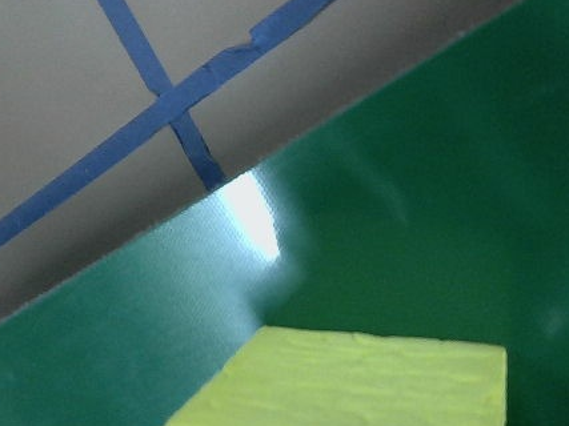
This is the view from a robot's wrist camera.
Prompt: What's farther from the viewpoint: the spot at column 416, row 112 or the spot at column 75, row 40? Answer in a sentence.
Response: The spot at column 75, row 40 lies farther out.

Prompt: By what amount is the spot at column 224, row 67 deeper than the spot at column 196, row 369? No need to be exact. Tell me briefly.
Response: by 54mm

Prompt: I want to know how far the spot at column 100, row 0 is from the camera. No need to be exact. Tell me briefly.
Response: Roughly 238mm from the viewpoint.

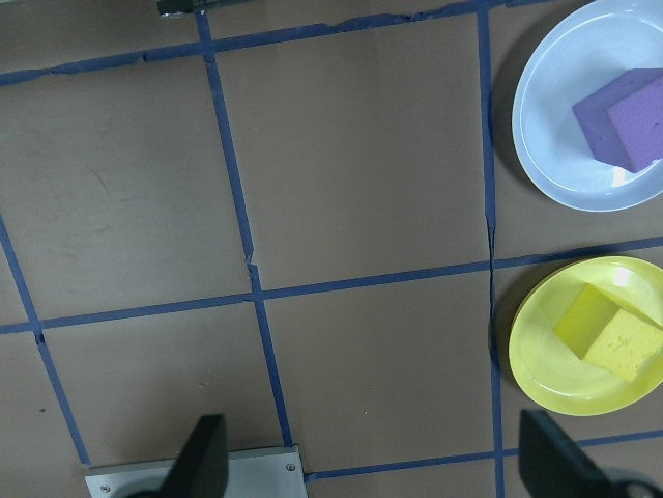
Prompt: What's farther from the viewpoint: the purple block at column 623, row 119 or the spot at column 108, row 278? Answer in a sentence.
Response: The spot at column 108, row 278 lies farther out.

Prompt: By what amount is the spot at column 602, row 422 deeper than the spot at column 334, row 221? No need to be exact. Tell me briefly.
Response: by 77mm

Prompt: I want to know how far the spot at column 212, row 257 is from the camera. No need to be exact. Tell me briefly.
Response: Roughly 488mm from the viewpoint.

